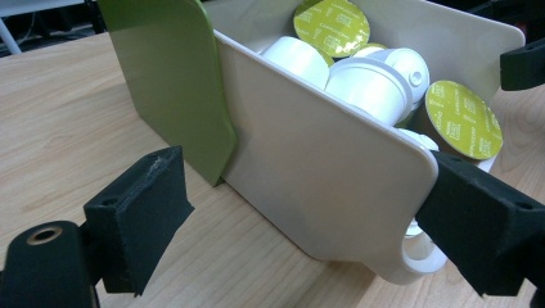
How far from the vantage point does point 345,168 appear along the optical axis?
0.304ft

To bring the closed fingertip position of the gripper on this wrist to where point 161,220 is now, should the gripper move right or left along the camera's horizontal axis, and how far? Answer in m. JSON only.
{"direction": "left", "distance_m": 0.042}

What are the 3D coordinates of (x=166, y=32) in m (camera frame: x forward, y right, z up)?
(0.142, -0.054, 0.062)

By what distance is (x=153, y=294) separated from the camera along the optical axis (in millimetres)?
153

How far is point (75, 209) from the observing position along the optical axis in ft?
0.612

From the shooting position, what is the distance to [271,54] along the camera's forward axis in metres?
0.149

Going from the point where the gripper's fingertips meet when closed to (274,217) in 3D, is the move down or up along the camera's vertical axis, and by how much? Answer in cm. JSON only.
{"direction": "down", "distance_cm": 3.3}

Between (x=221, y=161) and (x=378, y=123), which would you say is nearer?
(x=378, y=123)

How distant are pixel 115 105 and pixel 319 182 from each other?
24.1 centimetres

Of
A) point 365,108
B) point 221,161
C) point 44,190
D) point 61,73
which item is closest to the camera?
point 365,108

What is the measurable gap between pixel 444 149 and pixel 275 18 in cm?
13.9

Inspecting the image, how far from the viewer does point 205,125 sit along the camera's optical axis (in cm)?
16.2

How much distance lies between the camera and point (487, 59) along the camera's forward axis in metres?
0.164

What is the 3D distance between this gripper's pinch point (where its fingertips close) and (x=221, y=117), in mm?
53

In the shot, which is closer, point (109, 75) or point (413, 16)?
point (413, 16)

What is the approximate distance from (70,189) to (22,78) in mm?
187

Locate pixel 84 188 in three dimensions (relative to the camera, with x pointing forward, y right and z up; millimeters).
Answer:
(200, -136, -24)

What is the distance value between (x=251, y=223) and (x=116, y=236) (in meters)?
0.127

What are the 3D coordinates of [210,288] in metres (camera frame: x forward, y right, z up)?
(0.157, -0.035, -0.076)

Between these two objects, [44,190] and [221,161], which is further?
[44,190]

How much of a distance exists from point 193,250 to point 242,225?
0.112 feet

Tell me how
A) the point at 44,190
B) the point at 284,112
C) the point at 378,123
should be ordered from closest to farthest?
the point at 378,123, the point at 284,112, the point at 44,190

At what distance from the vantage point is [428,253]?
108 millimetres

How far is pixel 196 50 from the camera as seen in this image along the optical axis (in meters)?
0.129

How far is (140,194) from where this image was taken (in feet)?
0.232

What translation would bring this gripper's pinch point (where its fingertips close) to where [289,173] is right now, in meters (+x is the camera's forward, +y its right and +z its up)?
(0.012, -0.002, -0.001)

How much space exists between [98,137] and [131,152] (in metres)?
0.037
